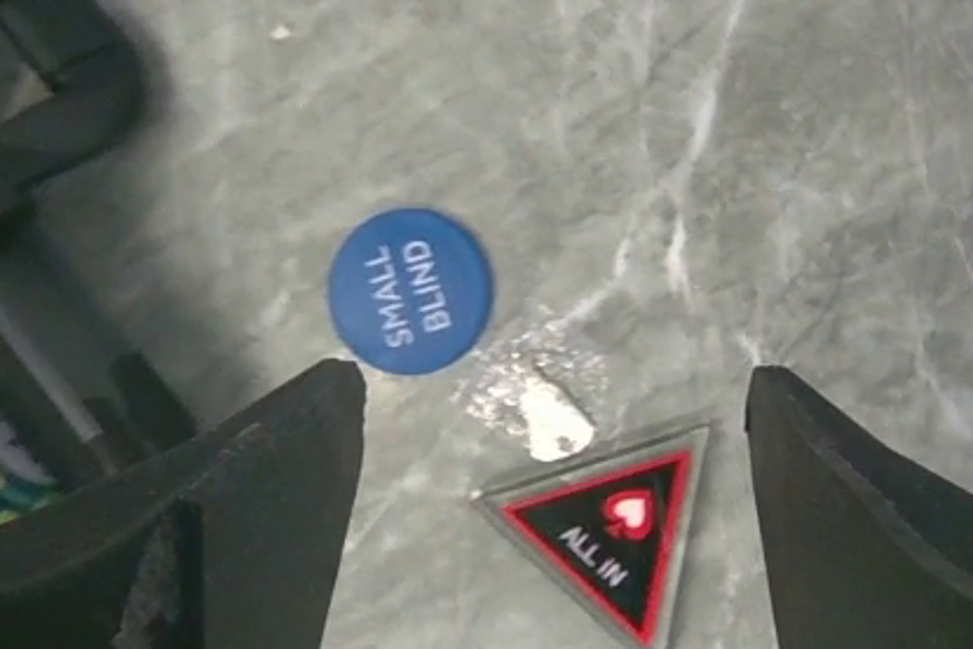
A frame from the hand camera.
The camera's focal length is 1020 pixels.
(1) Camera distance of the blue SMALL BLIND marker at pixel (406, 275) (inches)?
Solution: roughly 12 in
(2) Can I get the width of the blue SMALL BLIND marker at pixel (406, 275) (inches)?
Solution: roughly 2 in
